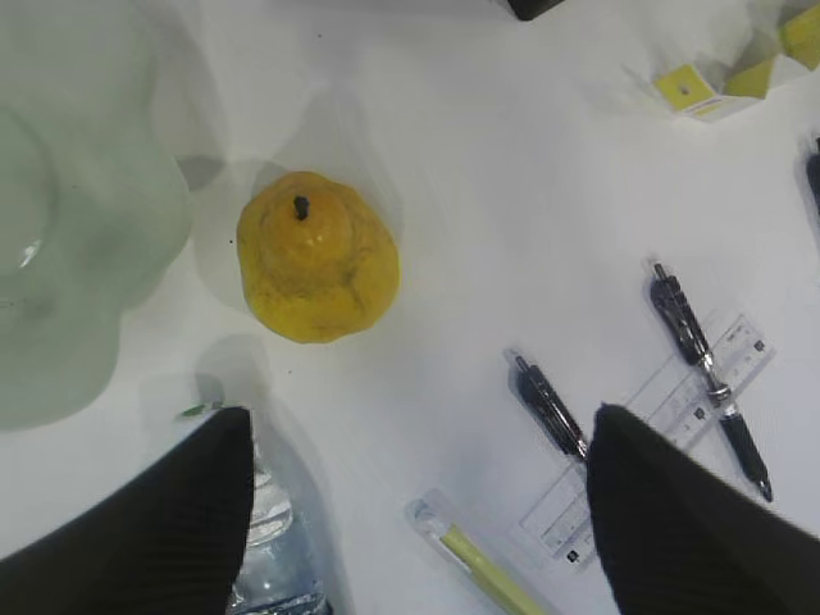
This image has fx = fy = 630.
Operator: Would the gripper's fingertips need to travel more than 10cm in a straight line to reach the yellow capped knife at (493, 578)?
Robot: yes
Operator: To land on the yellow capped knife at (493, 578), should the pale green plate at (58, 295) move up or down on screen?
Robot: down
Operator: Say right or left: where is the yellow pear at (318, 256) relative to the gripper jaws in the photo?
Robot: left
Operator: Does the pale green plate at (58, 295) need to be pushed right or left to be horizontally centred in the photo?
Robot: right
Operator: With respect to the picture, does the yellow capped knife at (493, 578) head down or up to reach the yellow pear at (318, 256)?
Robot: up
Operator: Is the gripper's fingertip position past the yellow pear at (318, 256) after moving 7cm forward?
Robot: no
